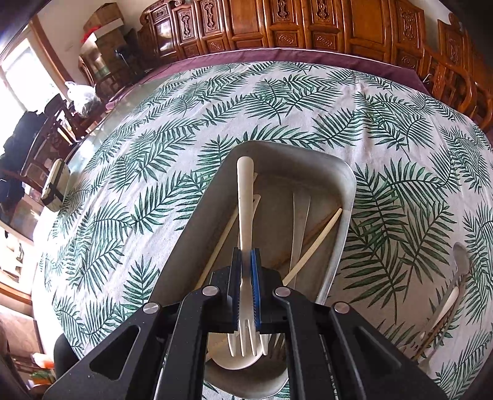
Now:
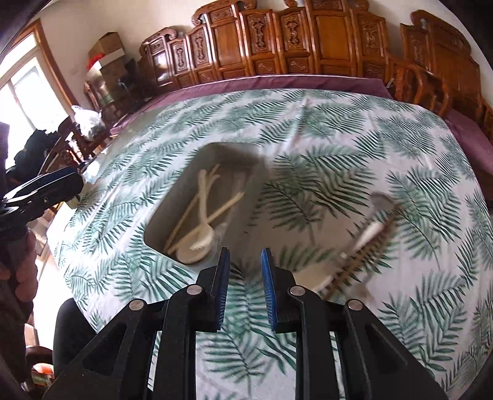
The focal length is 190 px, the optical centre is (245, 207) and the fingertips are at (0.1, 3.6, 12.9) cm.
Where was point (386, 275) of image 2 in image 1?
[446, 346]
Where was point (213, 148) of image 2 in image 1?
[256, 151]
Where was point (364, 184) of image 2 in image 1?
[447, 231]
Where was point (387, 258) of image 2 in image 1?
[451, 327]
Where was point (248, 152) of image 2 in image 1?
[319, 166]
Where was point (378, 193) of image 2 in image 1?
[458, 246]
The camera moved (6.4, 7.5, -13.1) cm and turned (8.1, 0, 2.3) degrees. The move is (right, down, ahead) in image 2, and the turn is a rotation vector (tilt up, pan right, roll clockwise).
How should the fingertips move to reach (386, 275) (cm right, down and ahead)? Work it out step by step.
Same point in image 1: (446, 346)
Lens distortion: too large to triangulate
Estimated depth ≈ 17.6 cm
Right of the camera ≈ 17.5 cm
Down from the camera ≈ 8.4 cm
Offset = (right, down, depth) - fingertips = (17.5, 8.4, 17.6) - (0.1, 3.6, 12.9) = (17.4, 4.8, 4.7) cm
Is that point where the fingertips would close? no
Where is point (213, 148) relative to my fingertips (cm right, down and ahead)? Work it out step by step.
Same point in image 1: (256, 151)
Lens distortion: small
Corrected for the turn = (256, 151) rotated by (-8.1, 0, -2.3) degrees = (254, 179)
Shift in x = 254 - 213 = 41 px
Pixels from centre = 254 - 245 = 9 px
Depth = (focal length · move right - pixels from centre · move ahead) / shift = (190 · 6.4 - 9 · (-13.1)) / 41 = (1216 - (-117.9)) / 41 = 1333.9 / 41 = 32.5 cm
Right of the camera ≈ -5.7 cm
Down from the camera ≈ -10.5 cm
Offset = (right, down, depth) - fingertips = (-5.7, -10.5, 32.5) - (0.1, 3.6, 12.9) = (-5.8, -14.1, 19.6) cm
Is that point where the fingertips would close? no
